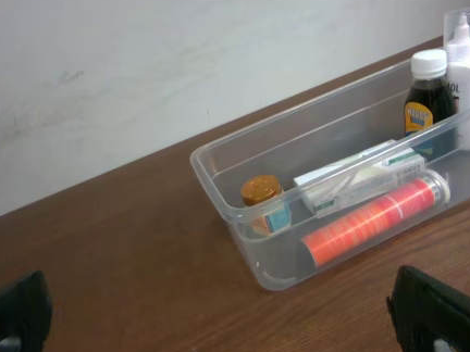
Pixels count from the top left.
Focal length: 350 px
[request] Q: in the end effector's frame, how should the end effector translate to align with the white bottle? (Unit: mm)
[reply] right by 240 mm / up by 1 mm
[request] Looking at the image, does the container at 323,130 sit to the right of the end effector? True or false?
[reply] true
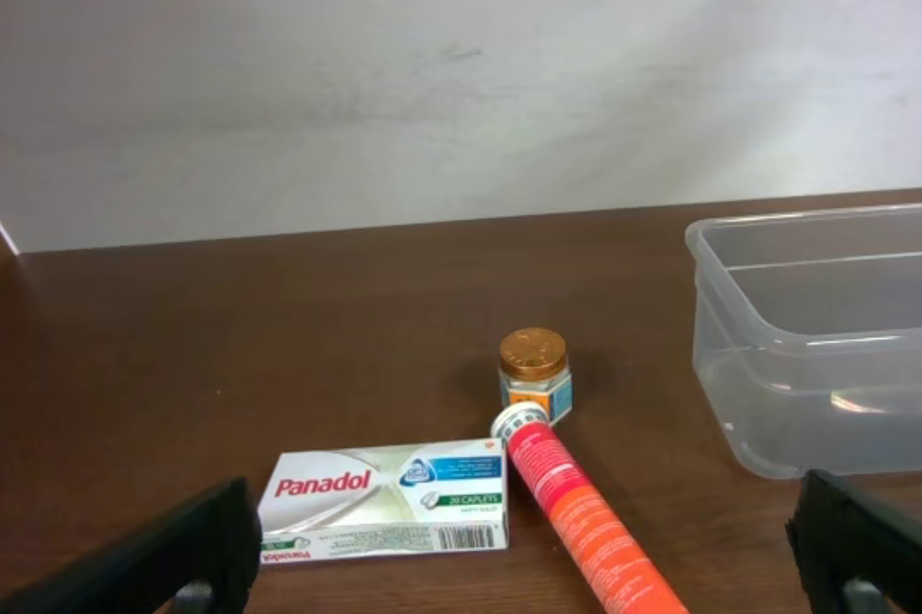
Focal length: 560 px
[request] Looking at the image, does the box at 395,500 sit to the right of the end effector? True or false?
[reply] false
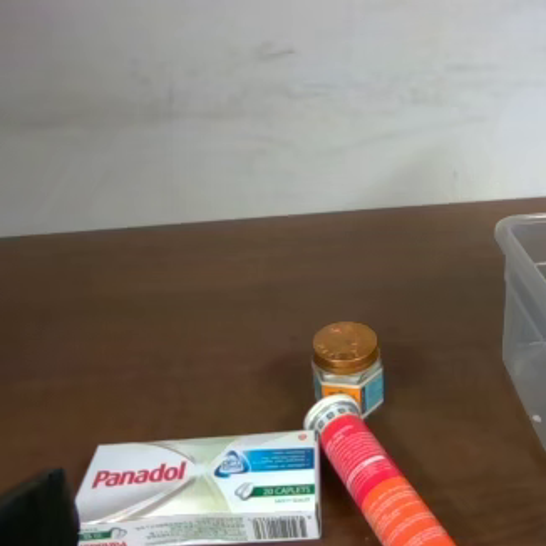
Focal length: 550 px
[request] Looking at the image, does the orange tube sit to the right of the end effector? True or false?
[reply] true
